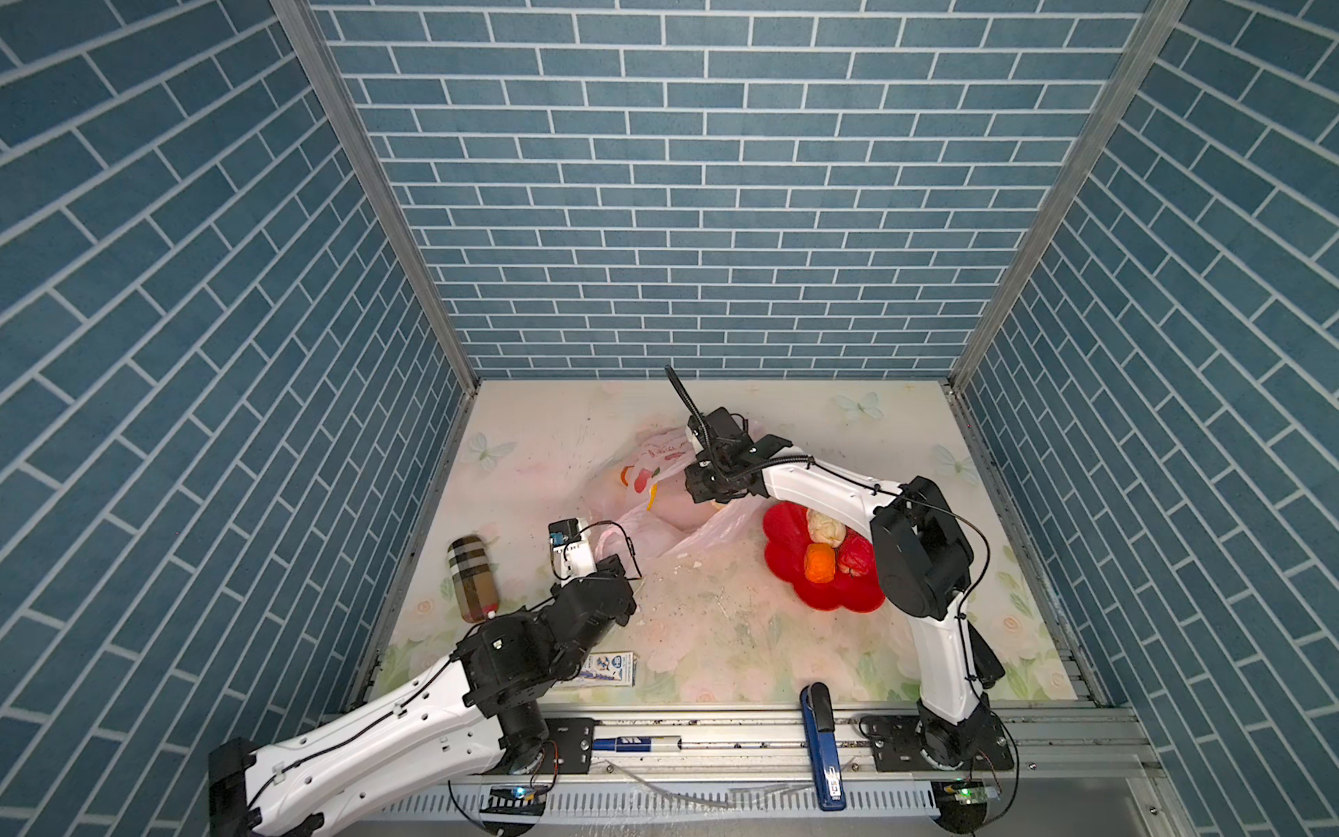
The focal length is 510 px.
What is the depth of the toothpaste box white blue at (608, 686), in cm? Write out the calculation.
Actual size ≈ 8.5 cm
Edge pixels: (581, 686), (635, 685)
Size in pixels = √((635 - 581)² + (686 - 685)²) = 54 px
Distance = focal length × actual size / size in pixels = 510 × 8.5 / 54 = 80.3 cm
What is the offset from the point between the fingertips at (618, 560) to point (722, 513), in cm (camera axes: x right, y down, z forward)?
15.7, -6.0, 5.8
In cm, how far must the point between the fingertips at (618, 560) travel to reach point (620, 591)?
19.0
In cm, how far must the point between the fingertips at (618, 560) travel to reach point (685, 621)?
19.9
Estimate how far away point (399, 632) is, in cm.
86.7
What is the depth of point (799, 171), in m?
0.888
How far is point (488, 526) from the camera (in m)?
0.988
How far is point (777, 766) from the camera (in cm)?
74.7
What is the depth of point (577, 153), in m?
0.866
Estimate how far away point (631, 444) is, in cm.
112.2
